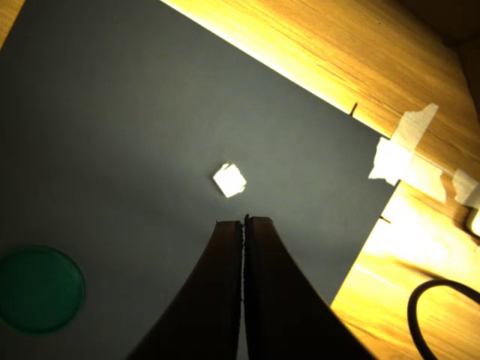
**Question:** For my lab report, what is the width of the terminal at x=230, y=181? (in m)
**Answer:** 0.023

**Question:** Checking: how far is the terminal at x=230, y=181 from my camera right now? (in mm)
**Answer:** 381

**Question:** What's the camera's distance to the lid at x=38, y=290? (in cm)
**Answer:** 36.8

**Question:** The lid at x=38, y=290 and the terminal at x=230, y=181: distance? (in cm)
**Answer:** 17.7

